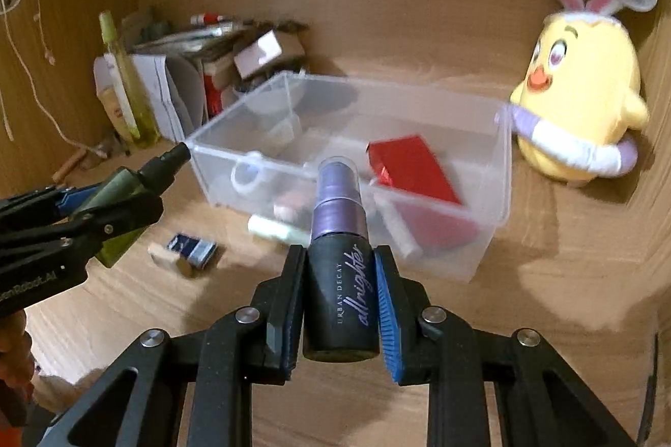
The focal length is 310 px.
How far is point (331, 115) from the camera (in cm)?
36.5
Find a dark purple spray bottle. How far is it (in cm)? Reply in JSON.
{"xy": [340, 280], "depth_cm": 9.9}
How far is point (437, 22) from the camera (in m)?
0.348
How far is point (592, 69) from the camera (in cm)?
19.0
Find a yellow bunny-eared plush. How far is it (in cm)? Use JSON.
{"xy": [583, 80], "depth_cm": 19.9}
